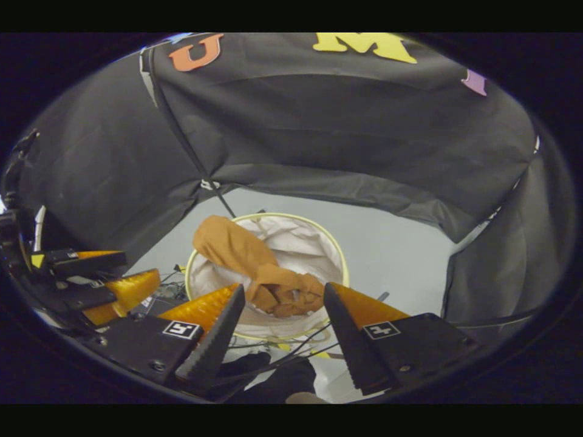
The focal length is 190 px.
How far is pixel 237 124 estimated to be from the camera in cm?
64.4

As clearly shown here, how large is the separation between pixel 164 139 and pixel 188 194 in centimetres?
45.0

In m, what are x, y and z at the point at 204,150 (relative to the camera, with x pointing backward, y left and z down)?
(-0.728, 0.398, -0.369)

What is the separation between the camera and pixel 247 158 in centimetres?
85.3

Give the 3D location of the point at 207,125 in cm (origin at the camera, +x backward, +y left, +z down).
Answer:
(-60.2, 34.0, -45.3)

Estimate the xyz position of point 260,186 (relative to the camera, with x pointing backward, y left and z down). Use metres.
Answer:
(-0.971, 0.166, -0.196)

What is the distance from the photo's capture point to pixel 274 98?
0.544 m

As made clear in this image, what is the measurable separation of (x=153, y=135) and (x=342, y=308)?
3.007ft

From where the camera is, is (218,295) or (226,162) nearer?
(218,295)

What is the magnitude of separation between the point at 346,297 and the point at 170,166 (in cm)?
97.1

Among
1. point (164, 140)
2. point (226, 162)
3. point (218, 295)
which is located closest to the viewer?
point (218, 295)

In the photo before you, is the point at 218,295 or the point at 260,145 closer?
the point at 218,295

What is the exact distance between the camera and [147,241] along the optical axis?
102.7 cm

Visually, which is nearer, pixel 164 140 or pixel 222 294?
pixel 222 294

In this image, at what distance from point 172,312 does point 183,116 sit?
78.3 cm

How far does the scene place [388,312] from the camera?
89mm

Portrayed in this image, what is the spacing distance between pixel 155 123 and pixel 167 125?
0.067 meters

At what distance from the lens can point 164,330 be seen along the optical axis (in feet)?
0.181

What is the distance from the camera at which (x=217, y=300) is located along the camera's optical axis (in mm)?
113

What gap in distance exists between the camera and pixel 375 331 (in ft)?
0.214

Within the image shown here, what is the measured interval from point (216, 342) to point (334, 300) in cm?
9.0

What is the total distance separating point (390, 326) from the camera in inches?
2.63

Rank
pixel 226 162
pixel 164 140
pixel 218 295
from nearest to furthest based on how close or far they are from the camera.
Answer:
pixel 218 295 < pixel 164 140 < pixel 226 162
